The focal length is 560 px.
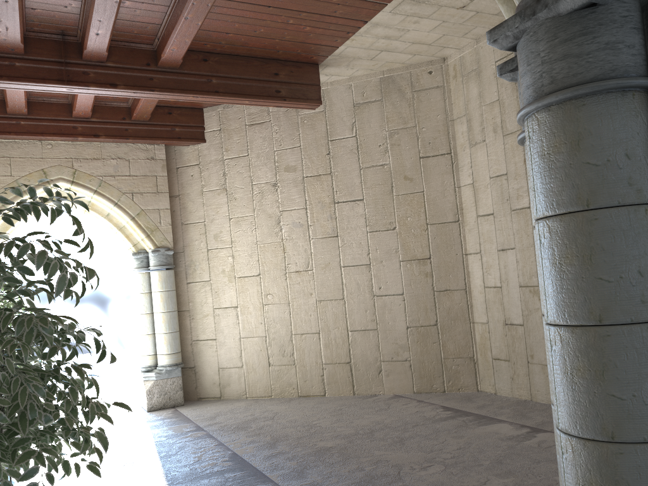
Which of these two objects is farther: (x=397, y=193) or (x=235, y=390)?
(x=235, y=390)

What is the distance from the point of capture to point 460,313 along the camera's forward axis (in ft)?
18.3

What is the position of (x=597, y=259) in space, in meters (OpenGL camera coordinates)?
(0.54, 0.02, -1.12)

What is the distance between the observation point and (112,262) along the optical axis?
25.5 ft

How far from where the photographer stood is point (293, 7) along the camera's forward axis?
431 cm

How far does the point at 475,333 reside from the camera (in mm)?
5524

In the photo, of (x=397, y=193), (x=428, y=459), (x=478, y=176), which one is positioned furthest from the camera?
(x=397, y=193)

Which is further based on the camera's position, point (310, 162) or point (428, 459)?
point (310, 162)

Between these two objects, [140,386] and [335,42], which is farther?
[140,386]

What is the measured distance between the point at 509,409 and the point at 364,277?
1946mm

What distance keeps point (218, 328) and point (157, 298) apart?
0.75 m

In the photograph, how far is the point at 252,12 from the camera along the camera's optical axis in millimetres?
4325

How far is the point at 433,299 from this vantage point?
565cm

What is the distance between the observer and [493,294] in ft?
17.3

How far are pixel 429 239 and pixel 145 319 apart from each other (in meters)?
3.23

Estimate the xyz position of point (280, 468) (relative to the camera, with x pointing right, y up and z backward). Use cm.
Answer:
(-29, -133, -373)

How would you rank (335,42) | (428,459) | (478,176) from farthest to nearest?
(478,176) → (335,42) → (428,459)

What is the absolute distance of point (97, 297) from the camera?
765 centimetres

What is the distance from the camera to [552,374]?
124cm

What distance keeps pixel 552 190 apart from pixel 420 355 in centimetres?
466

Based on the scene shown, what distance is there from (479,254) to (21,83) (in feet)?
13.7

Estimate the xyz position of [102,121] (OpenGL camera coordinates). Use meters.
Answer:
(-2.34, 1.57, -5.93)

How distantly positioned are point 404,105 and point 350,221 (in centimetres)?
129
